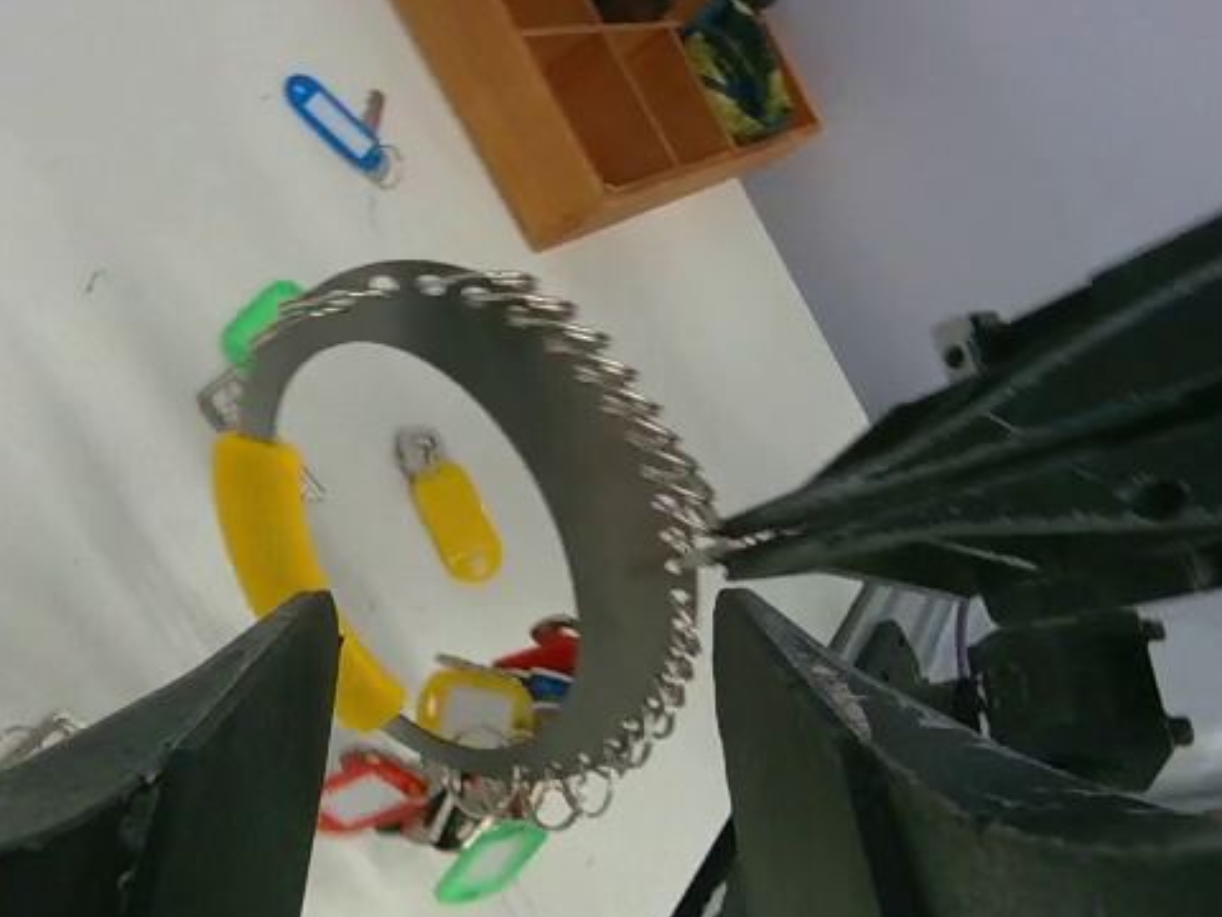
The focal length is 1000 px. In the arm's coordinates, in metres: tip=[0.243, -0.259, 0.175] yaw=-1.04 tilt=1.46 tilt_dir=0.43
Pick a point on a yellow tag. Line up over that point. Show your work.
Yellow tag: pixel (462, 701)
Where the gripper would land: (93, 806)
Offset right in the picture ~ 0.043 m
Offset up in the picture ~ 0.014 m
Picture right, in the arm's axes = (cos(yaw), sin(yaw)) = (cos(-1.04), sin(-1.04)) = (0.506, -0.862)
Picture up, in the arm's axes = (-sin(yaw), cos(yaw)) = (0.862, 0.506)
Move = offset right * picture right + offset up * picture up = 0.043 * (0.506, -0.862) + 0.014 * (0.862, 0.506) = (0.034, -0.030) m
New position = tip + move = (0.243, -0.259) + (0.034, -0.030) = (0.277, -0.289) m
Length of the move = sqrt(0.034**2 + (-0.030)**2) = 0.045 m
Lined up before the move (within 0.02 m)? 0.045 >= 0.02, so no
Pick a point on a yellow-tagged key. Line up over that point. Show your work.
Yellow-tagged key: pixel (462, 533)
Where the gripper would land: (93, 806)
Offset right in the picture ~ 0.108 m
Offset up in the picture ~ 0.115 m
Picture right, in the arm's axes = (cos(yaw), sin(yaw)) = (cos(-1.04), sin(-1.04)) = (0.506, -0.862)
Picture up, in the arm's axes = (-sin(yaw), cos(yaw)) = (0.862, 0.506)
Move = offset right * picture right + offset up * picture up = 0.108 * (0.506, -0.862) + 0.115 * (0.862, 0.506) = (0.154, -0.035) m
New position = tip + move = (0.243, -0.259) + (0.154, -0.035) = (0.397, -0.294) m
Length of the move = sqrt(0.154**2 + (-0.035)**2) = 0.158 m
Lined up before the move (within 0.02 m)? 0.158 >= 0.02, so no
